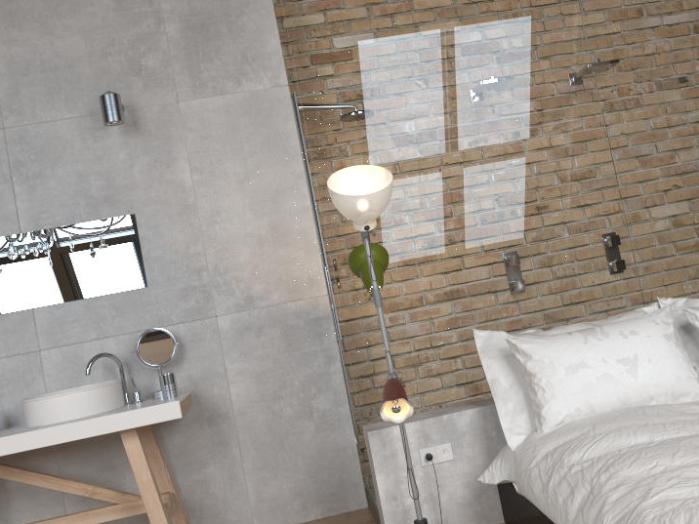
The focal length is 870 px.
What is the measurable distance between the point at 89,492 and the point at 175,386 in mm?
604

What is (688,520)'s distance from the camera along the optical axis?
6.78ft

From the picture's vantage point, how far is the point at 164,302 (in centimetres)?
446

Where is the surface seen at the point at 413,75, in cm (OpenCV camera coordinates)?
(30, -87, 399)

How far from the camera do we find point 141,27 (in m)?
4.53

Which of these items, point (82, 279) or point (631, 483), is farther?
point (82, 279)

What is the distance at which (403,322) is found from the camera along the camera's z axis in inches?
154

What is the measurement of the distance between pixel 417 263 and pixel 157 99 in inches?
65.3

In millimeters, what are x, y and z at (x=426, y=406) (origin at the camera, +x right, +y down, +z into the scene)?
(345, 647, 3901)

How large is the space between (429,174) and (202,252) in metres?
1.28

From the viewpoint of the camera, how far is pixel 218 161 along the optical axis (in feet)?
14.8

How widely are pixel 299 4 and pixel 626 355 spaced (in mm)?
2128

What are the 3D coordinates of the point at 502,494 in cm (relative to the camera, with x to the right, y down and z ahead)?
(64, 97, 363)

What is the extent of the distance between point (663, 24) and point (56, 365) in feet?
11.2

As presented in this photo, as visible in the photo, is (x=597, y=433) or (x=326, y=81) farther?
(x=326, y=81)

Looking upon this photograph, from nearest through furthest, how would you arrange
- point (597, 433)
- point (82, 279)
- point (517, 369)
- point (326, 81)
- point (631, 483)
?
1. point (631, 483)
2. point (597, 433)
3. point (517, 369)
4. point (326, 81)
5. point (82, 279)

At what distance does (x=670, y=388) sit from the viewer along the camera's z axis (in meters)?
3.34

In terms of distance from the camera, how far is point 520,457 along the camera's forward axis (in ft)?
10.8

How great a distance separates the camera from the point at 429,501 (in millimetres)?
3670

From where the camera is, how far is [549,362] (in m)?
3.39

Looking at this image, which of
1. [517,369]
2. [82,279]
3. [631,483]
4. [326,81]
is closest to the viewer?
[631,483]

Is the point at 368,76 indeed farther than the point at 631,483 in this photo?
Yes

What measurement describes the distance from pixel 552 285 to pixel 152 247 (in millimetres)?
2005
